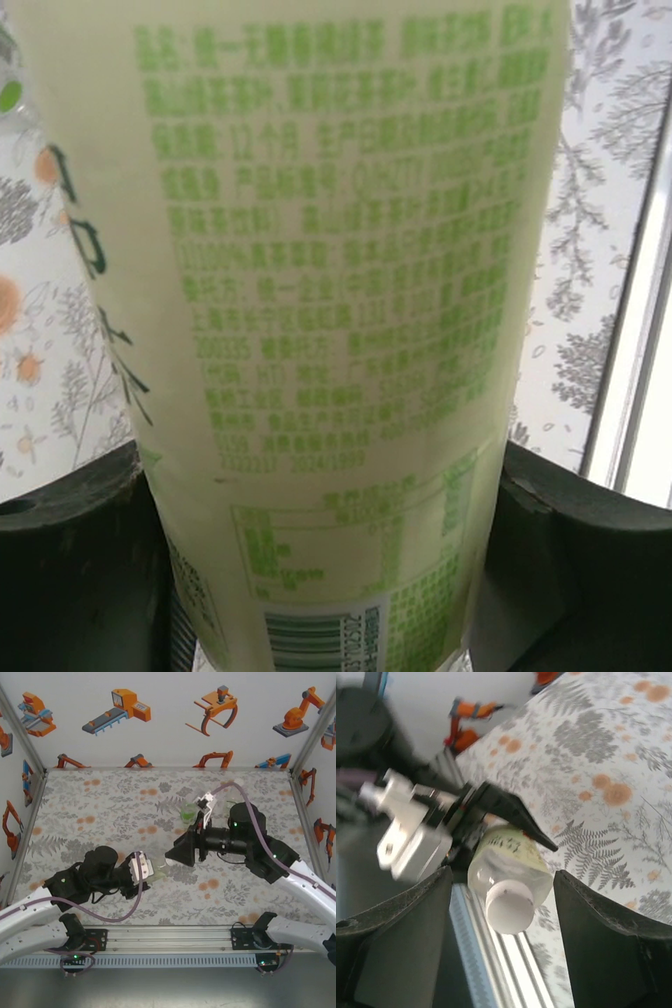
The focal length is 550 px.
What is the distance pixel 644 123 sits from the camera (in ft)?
1.00

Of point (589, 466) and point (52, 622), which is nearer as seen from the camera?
point (52, 622)

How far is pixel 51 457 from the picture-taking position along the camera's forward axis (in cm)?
34.0

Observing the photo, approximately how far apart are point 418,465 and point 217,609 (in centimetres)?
4.0

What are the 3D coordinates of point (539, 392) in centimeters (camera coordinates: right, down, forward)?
(10.9, 3.0, 29.5)

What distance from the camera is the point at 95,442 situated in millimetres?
336

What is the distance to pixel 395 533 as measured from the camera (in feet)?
0.23

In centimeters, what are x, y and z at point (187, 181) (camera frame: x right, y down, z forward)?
(-1.3, -1.4, 4.8)

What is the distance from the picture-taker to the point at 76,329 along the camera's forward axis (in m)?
0.35

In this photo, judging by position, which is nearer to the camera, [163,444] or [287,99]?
[287,99]

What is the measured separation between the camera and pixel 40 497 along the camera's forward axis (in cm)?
7.7

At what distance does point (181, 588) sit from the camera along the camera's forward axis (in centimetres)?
8.8

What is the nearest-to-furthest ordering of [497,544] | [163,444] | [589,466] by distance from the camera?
[163,444], [497,544], [589,466]

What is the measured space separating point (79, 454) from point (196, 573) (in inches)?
11.62

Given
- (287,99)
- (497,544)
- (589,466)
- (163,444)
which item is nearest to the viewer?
(287,99)

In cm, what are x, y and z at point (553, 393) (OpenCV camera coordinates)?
(11.6, 3.1, 29.3)

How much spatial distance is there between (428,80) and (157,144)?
0.02 meters

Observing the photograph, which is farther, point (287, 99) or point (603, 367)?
point (603, 367)

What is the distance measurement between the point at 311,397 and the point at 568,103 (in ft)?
1.06

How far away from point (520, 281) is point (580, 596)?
3.9cm

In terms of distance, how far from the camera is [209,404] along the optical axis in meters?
0.06

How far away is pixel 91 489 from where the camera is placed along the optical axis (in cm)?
8.1
